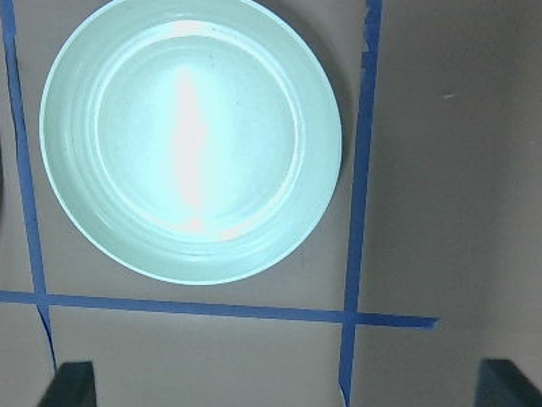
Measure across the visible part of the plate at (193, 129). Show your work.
Actual size ≈ 19.7 cm
Opposite edges: (39, 134), (340, 134)
Apparent size = 340 - 39 = 301 px
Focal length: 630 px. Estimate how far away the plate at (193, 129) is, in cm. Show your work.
Distance from the camera = focal length × actual size / apparent size = 630 × 19.7 / 301 = 41.2 cm
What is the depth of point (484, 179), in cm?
41.6
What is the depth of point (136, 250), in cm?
44.4
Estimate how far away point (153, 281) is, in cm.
47.5
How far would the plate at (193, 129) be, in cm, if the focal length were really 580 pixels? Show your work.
Distance from the camera = focal length × actual size / apparent size = 580 × 19.7 / 301 = 38.0 cm
